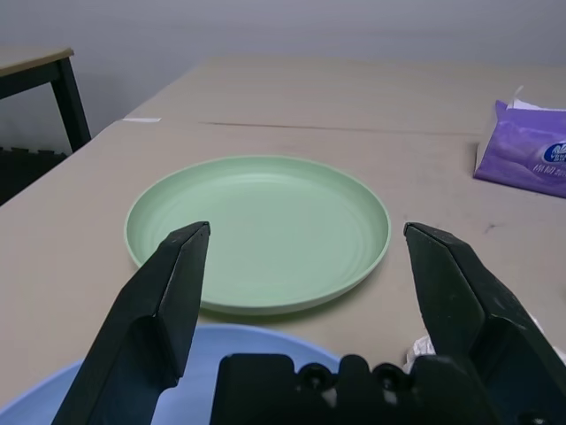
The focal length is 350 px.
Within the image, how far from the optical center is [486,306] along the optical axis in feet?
0.263

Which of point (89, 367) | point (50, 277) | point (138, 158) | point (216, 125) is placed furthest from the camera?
point (216, 125)

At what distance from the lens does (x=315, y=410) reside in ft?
0.183

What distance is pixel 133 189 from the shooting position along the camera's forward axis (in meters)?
0.325

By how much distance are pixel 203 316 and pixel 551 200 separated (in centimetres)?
33.5

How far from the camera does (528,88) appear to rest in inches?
28.10

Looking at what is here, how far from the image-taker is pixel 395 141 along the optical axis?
0.449m

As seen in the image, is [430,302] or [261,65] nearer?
[430,302]

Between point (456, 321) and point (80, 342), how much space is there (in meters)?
0.186

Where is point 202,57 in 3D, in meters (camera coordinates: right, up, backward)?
(-0.286, 0.547, -1.220)

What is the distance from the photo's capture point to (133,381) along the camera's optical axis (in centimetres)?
7.3

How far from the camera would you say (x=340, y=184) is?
1.006 feet

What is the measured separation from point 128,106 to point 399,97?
1.159m

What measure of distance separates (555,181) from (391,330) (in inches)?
10.07

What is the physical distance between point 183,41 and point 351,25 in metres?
0.574

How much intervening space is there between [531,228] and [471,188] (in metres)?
0.073

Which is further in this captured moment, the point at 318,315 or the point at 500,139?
the point at 500,139

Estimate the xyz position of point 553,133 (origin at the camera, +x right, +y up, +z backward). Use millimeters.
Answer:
(247, 73, -316)

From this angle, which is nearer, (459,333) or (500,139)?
(459,333)

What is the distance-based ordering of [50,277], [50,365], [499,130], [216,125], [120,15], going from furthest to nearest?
[120,15] > [216,125] > [499,130] > [50,277] > [50,365]

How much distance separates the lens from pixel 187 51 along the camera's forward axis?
1218 mm

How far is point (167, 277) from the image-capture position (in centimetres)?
8.8

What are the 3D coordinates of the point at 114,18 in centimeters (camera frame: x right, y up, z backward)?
(-59.1, 68.3, -120.8)
